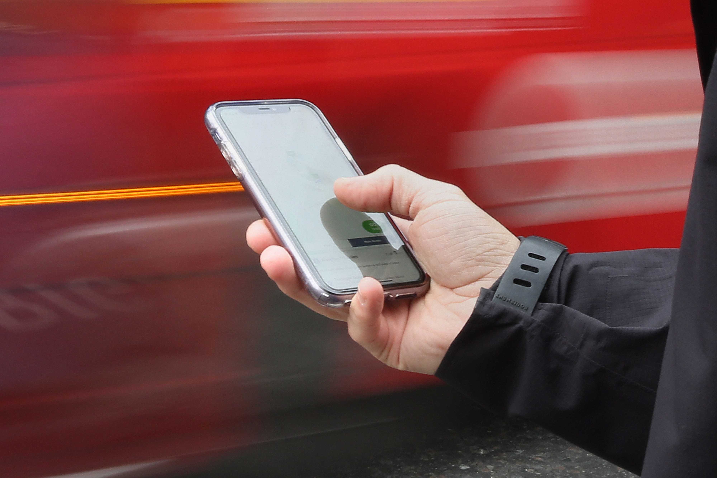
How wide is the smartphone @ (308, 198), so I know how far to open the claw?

roughly 6 centimeters

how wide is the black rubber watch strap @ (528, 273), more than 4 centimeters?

no

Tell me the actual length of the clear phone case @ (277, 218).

roughly 15 centimeters

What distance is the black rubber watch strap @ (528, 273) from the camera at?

roughly 53 centimeters

